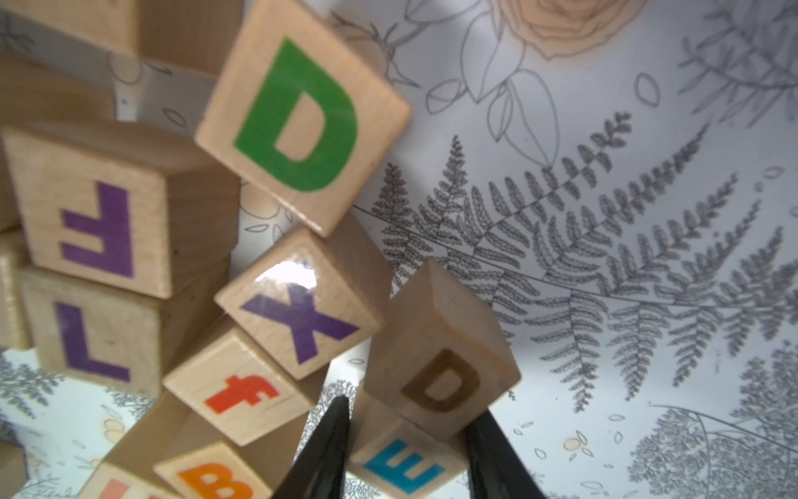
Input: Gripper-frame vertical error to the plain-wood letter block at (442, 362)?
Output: 3.5 cm up
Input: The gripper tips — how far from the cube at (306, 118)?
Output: 8.8 cm
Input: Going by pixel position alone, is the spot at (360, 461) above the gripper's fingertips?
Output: no
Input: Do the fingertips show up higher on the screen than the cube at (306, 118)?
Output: no
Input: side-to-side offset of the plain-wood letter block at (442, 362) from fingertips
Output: 0.9 cm to the right
